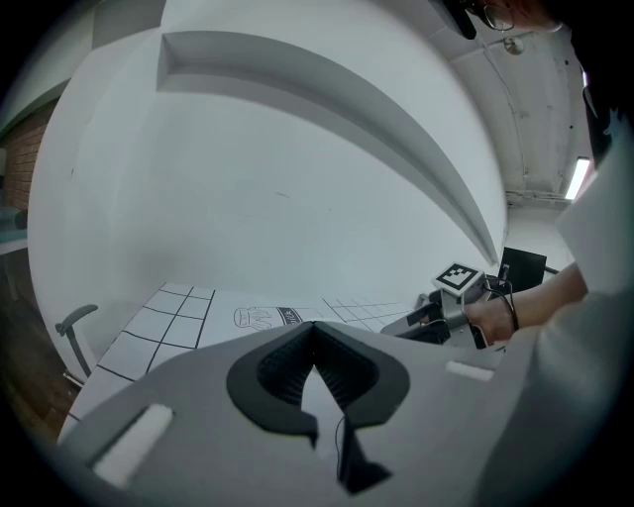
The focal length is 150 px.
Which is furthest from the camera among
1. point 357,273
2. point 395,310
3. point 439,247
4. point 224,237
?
point 439,247

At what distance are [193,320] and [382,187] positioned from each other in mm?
738

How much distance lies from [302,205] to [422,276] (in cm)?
87.4

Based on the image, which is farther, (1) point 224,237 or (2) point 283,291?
(2) point 283,291

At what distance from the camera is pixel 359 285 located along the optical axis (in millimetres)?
632

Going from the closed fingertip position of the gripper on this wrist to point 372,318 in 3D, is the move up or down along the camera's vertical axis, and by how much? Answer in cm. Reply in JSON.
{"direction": "down", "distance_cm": 13.3}

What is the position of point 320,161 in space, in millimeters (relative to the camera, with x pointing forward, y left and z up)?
(465, -15, 310)

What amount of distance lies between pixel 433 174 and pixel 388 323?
0.903 m

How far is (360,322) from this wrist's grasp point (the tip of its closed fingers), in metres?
0.288

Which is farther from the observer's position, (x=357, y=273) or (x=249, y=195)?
(x=357, y=273)

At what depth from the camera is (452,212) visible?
879 millimetres

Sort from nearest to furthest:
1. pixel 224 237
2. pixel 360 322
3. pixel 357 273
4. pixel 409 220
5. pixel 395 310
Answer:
pixel 360 322 < pixel 224 237 < pixel 395 310 < pixel 357 273 < pixel 409 220

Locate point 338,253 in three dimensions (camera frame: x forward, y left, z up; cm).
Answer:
(56.0, -8.4, -0.3)

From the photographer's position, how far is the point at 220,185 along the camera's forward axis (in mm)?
371

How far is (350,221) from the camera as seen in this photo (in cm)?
55.2

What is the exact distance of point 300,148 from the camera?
0.431m

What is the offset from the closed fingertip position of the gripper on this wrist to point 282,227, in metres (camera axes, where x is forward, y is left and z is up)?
(0.355, 0.114, 0.133)

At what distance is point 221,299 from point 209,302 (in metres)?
0.029

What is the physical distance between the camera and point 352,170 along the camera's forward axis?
51.4 cm

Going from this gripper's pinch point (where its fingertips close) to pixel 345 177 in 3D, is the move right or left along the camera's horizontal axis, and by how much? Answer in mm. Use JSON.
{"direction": "right", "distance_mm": 99}

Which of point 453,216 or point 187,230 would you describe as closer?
point 187,230

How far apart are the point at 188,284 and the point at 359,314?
0.529 meters

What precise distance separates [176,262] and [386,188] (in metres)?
0.835

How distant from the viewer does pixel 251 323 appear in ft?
0.800

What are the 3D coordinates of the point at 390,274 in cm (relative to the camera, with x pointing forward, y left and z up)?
(70.3, -37.6, -11.4)

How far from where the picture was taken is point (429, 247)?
0.808m

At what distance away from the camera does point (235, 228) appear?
411mm
